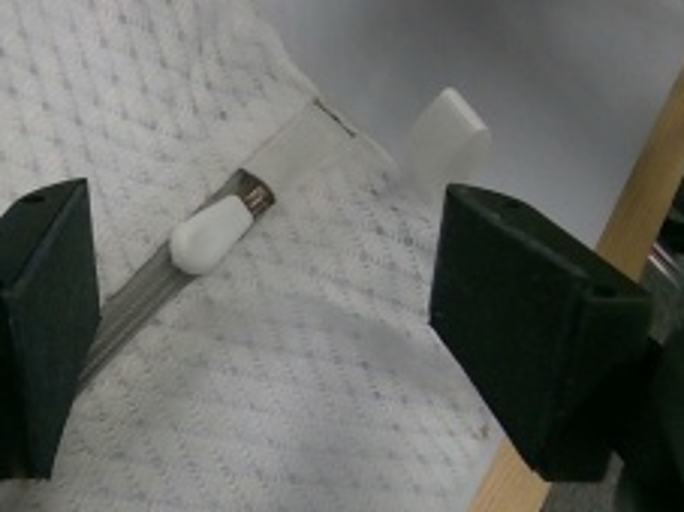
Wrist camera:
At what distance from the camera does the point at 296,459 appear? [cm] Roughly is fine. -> 13 cm
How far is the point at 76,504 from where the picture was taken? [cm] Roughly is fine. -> 11 cm
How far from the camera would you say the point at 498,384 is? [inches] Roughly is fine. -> 4 in
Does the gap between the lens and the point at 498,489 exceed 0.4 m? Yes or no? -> No
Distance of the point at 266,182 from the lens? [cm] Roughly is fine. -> 14 cm
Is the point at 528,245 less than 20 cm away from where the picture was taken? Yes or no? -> Yes
